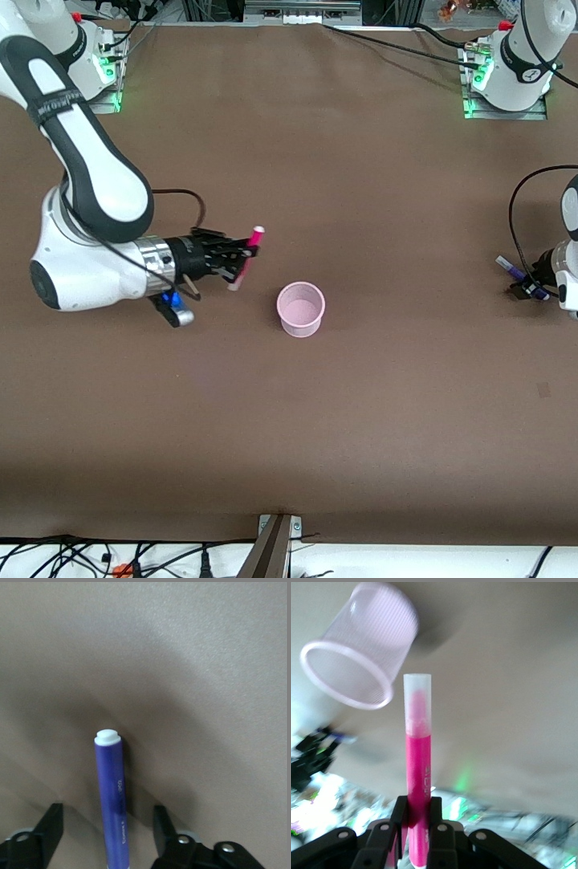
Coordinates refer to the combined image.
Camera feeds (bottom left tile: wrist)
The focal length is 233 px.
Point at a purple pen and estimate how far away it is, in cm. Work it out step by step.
Location: (113, 798)
Endpoints: (100, 800), (125, 798)
Apparent span = sqrt((125 - 100)^2 + (800 - 798)^2) = 25 px
Real span ≈ 1.5 cm
Depth = focal length * real span / apparent span = 233 * 1.5 / 25 = 14.0 cm
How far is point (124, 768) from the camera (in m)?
0.138
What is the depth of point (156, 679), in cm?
12.3
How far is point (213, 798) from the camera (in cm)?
13.9
